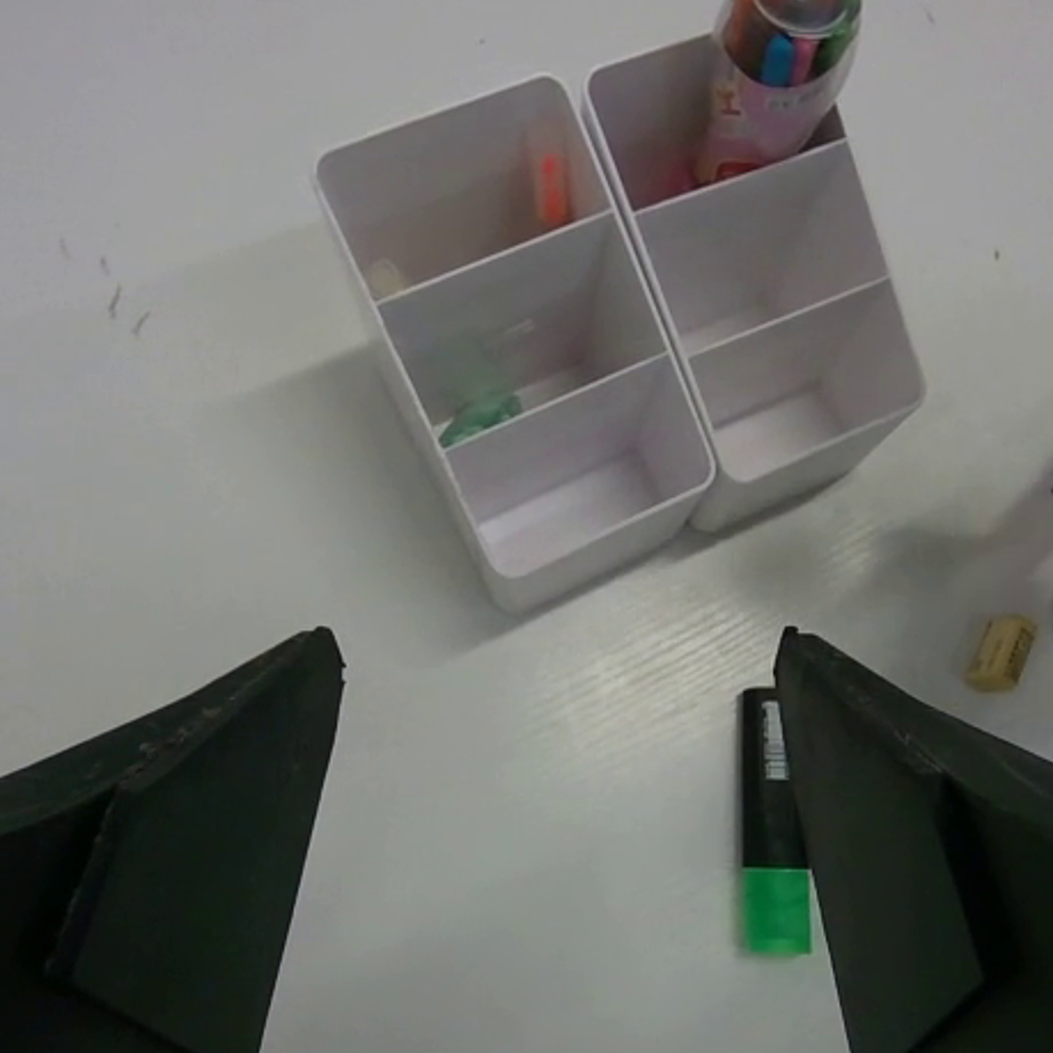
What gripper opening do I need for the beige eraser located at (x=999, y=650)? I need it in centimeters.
2.3 cm

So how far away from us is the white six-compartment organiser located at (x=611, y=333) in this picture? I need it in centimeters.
38.0 cm

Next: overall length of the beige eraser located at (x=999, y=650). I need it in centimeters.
3.7 cm

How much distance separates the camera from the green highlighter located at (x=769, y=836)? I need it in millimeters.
360 mm

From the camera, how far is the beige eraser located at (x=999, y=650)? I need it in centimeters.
38.6 cm

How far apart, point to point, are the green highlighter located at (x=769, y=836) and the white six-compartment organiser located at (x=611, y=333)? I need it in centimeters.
21.6 cm

